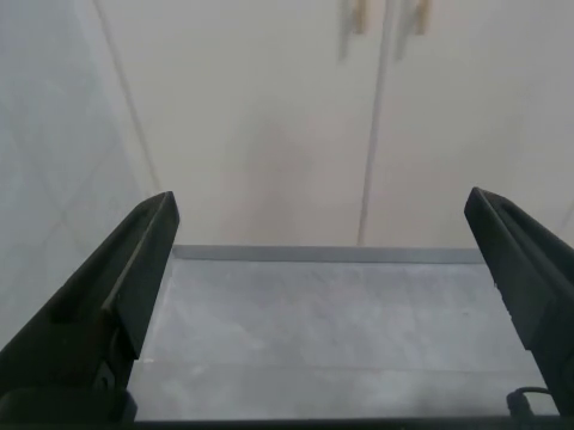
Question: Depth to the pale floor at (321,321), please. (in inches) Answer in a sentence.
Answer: Relative to the camera, the pale floor at (321,321) sits at a depth of 33.1 in.

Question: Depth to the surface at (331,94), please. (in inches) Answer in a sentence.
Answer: Relative to the camera, the surface at (331,94) sits at a depth of 23.8 in.

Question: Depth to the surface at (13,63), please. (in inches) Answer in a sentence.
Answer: Relative to the camera, the surface at (13,63) sits at a depth of 17.5 in.

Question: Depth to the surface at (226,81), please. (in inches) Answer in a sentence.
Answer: Relative to the camera, the surface at (226,81) sits at a depth of 23.6 in.

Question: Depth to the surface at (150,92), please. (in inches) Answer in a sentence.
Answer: Relative to the camera, the surface at (150,92) sits at a depth of 24.3 in.

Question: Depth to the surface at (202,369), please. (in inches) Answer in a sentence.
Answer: Relative to the camera, the surface at (202,369) sits at a depth of 30.5 in.

